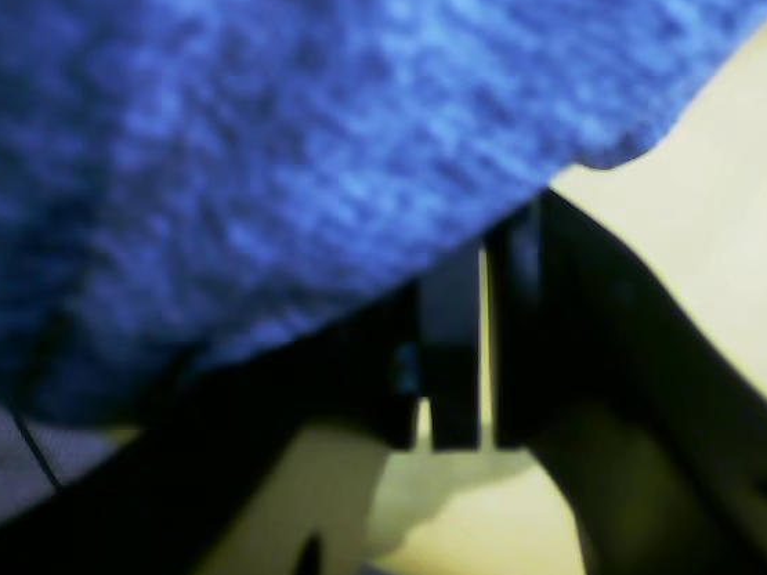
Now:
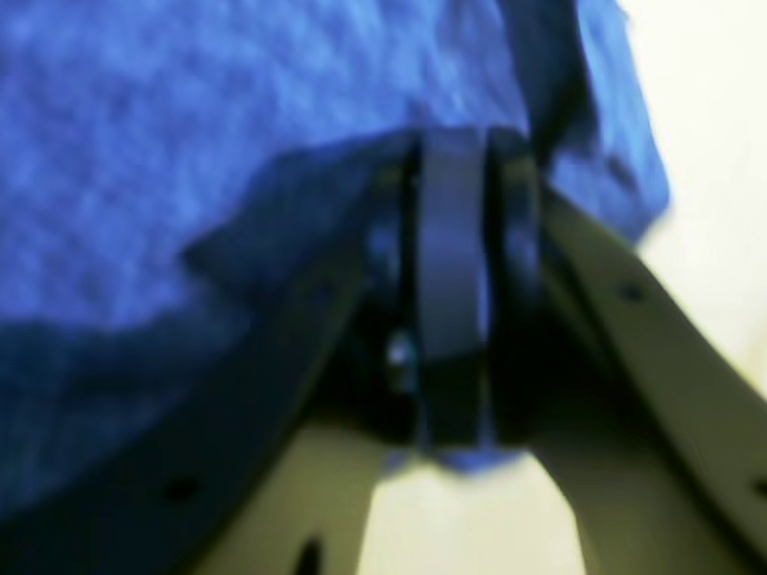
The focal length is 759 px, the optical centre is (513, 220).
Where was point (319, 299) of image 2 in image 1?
on the gripper
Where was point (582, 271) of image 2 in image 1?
on the gripper
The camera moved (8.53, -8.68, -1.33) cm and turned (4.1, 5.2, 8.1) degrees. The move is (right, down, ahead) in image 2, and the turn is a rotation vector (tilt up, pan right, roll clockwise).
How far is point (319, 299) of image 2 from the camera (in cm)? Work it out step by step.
Match in image 1: it moves with the camera, so can't triangulate
Estimated depth ~ 8.5 cm
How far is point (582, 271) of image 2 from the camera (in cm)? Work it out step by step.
Match in image 1: it moves with the camera, so can't triangulate
Estimated depth ~ 8.7 cm
